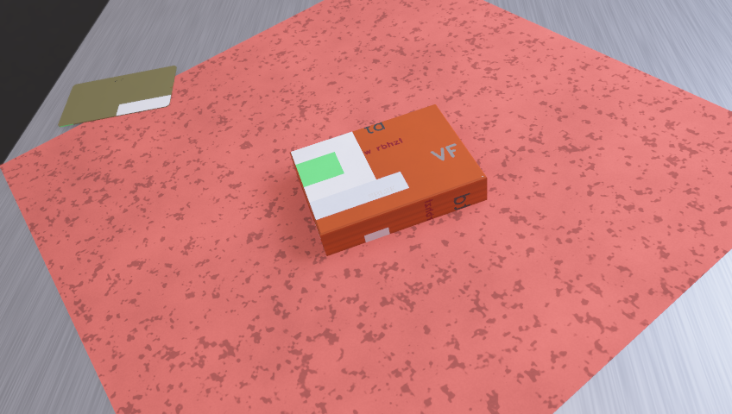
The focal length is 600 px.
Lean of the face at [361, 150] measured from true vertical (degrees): 90
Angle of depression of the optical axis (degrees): 47
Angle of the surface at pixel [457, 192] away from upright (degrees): 1
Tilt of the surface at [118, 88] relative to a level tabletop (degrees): 0
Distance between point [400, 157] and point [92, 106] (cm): 26.1
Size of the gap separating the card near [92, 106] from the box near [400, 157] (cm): 13.7
